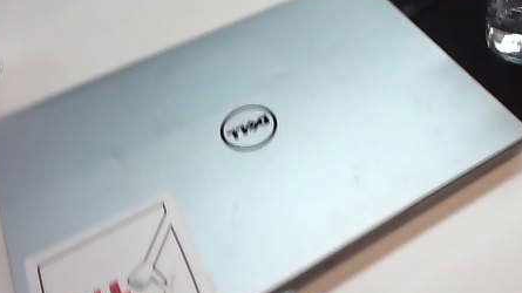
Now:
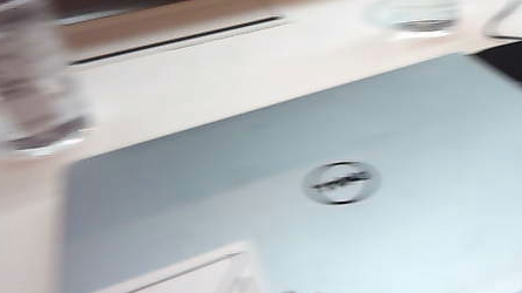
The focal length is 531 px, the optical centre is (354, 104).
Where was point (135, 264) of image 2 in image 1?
[75, 219]
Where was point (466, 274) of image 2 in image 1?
[348, 207]
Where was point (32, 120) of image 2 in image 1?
out of view
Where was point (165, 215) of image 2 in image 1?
[94, 170]
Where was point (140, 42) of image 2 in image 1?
out of view
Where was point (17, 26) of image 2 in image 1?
out of view
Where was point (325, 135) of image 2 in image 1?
[231, 78]
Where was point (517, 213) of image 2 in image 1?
[392, 149]
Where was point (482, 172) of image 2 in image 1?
[367, 111]
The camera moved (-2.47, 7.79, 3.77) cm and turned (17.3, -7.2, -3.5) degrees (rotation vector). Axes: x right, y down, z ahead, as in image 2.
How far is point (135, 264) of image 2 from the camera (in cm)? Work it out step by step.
Same point in image 1: (75, 219)
Lens distortion: small
With the camera's turn undone = (75, 219) rotated by (-17.3, 7.2, 3.5) degrees = (118, 374)
Shift in y = 374 - 264 = 110 px
Pixels from centre = 374 - 104 = 270 px
Depth = (focal length * move down - pixels from centre * move ahead) / shift = (531 * 7.79 - 270 * 3.77) / 110 = (4136.49 - 1017.9) / 110 = 3118.59 / 110 = 28.4 cm
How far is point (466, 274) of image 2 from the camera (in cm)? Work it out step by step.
Same point in image 1: (348, 207)
Lens distortion: small
With the camera's turn undone = (348, 207) rotated by (-17.3, 7.2, 3.5) degrees = (406, 393)
Shift in y = 393 - 274 = 119 px
Pixels from centre = 393 - 104 = 289 px
Depth = (focal length * move down - pixels from centre * move ahead) / shift = (531 * 7.79 - 289 * 3.77) / 119 = (4136.49 - 1089.53) / 119 = 3046.96 / 119 = 25.6 cm
